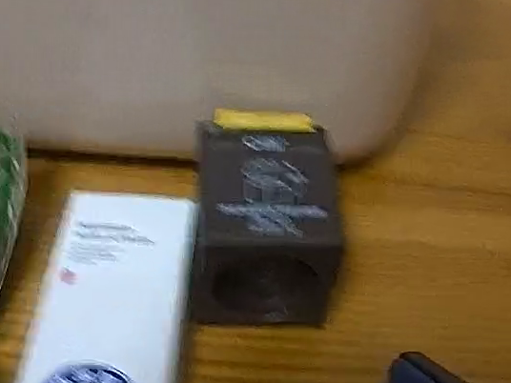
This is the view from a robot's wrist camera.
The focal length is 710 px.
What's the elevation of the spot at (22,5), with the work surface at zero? 6.0 centimeters
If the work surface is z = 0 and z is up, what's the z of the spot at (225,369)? 0.0 centimeters
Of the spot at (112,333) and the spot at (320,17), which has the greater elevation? the spot at (320,17)
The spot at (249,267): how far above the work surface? 2.5 centimeters
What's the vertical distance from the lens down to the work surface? 14.6 centimeters
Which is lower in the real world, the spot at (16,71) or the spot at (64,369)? the spot at (64,369)
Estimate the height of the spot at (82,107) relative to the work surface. 2.8 centimeters
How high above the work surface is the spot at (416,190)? 0.0 centimeters
